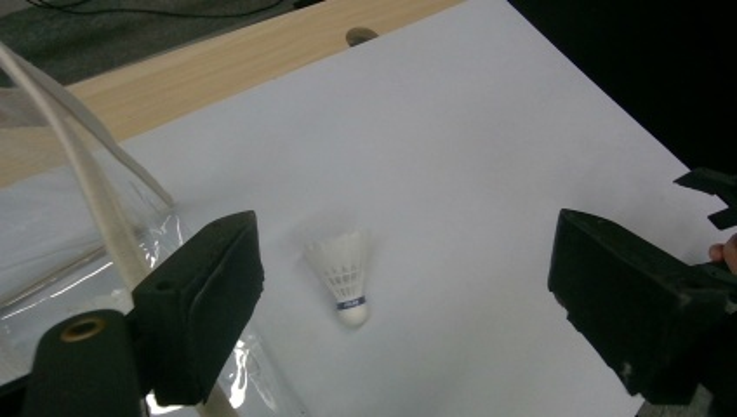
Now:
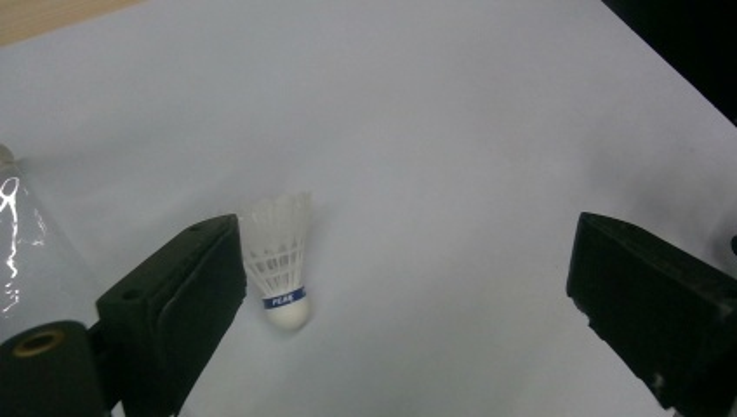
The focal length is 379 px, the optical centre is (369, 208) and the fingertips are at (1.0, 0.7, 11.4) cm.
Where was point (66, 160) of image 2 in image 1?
[204, 203]
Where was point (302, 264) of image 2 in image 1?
[364, 279]
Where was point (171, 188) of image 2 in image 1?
[270, 223]
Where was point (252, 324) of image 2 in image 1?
[327, 321]
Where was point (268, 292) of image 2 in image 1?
[341, 298]
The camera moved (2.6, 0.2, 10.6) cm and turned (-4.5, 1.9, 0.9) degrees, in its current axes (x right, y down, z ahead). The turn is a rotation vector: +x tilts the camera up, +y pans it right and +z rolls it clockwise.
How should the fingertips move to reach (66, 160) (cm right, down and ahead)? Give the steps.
Match in image 1: (204, 203)
Lens distortion: small
With the camera's turn undone = (204, 203) rotated by (4.5, -1.9, -0.9) degrees = (188, 176)
Disparity in x = 188 - 66 = 122 px
Pixels from centre = 188 - 369 = -181 px
Depth = (focal length * move right - pixels from centre * move ahead) / disparity = (379 * 2.6 - (-181) * 10.6) / 122 = (985.4 - (-1918.6)) / 122 = 2904 / 122 = 23.8 cm
Right of the camera ~ -19.2 cm
Down from the camera ~ -3.1 cm
From the fingertips = (right, down, depth) - fingertips = (-19.2, -3.1, 23.8) - (1.0, 0.7, 11.4) = (-20.2, -3.8, 12.4) cm
Is that point where the fingertips would close? no
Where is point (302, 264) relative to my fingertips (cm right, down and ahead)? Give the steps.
Match in image 1: (364, 279)
Lens distortion: small
With the camera's turn undone = (364, 279) rotated by (4.5, -1.9, -0.9) degrees = (352, 249)
Disparity in x = 352 - 302 = 50 px
Pixels from centre = 352 - 369 = -17 px
Depth = (focal length * move right - pixels from centre * move ahead) / disparity = (379 * 2.6 - (-17) * 10.6) / 50 = (985.4 - (-180.2)) / 50 = 1165.6 / 50 = 23.3 cm
Right of the camera = (x - centre x) * depth / focal length = (302 - 369) * 23.3 / 379 = -4.1 cm
Down from the camera = (y - centre y) * depth / focal length = (264 - 208) * 23.3 / 379 = 3.4 cm
From the fingertips = (right, down, depth) - fingertips = (-4.1, 3.4, 23.3) - (1.0, 0.7, 11.4) = (-5.1, 2.7, 11.9) cm
Is that point where the fingertips would close? no
